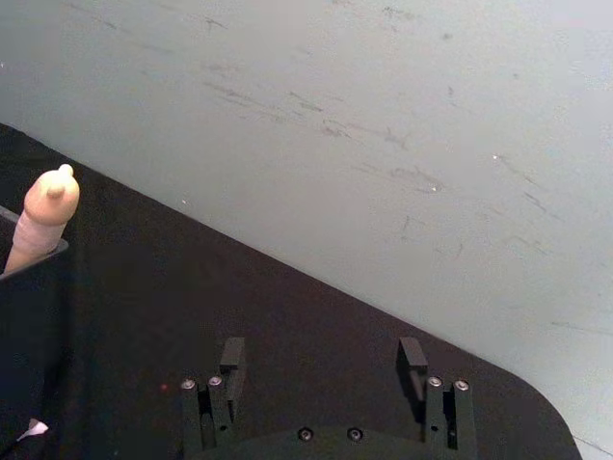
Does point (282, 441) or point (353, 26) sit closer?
point (282, 441)

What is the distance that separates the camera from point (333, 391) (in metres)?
0.343

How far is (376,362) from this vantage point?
38.2 centimetres

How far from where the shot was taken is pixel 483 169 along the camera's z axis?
14.33 inches

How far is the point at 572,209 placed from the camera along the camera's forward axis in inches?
13.98

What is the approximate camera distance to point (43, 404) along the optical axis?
0.840ft

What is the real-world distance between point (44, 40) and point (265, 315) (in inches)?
16.54

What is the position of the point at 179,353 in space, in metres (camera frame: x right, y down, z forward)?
(-0.107, 0.105, 0.320)

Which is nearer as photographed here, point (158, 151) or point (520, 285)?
point (520, 285)

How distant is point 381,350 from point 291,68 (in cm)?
30.2

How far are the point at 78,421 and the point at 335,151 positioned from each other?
0.317m

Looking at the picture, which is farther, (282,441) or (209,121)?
(209,121)

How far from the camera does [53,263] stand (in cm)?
15.8

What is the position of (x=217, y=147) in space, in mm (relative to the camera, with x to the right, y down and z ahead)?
(-102, -95, 435)

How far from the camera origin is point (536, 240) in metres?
0.375

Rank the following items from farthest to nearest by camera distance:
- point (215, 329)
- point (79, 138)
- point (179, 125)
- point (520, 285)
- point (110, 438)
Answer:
1. point (79, 138)
2. point (179, 125)
3. point (520, 285)
4. point (215, 329)
5. point (110, 438)

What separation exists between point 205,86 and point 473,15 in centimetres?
27.0

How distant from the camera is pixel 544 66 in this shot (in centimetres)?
32.0

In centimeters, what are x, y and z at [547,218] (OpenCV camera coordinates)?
(23.3, -1.1, 36.4)

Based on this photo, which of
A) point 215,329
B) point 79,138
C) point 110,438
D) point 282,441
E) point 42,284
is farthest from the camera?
point 79,138

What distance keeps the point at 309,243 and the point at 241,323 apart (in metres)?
0.129

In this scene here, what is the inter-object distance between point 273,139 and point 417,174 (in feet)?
0.516

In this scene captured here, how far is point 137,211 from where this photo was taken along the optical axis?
0.438m
